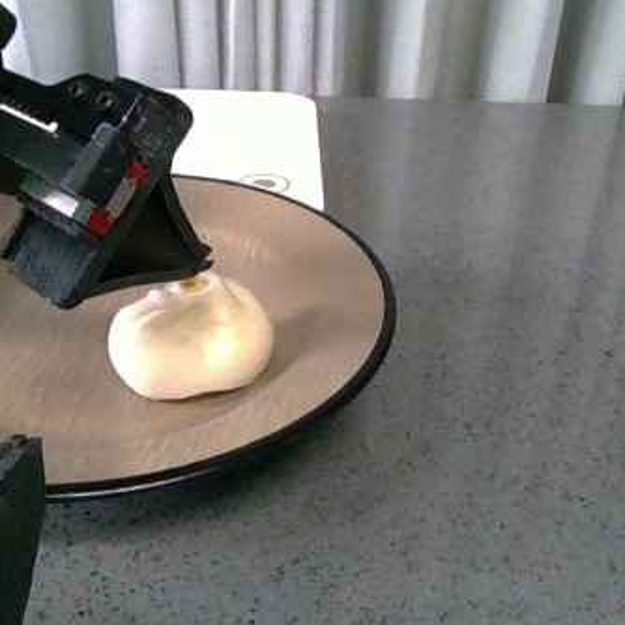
From the camera's view, does the gripper sit left or right of the creamy-white bun near 197,337? -> right
Would the fingertips go beyond being level with the creamy-white bun near 197,337 if the gripper moved 30 cm the way it points? -> yep
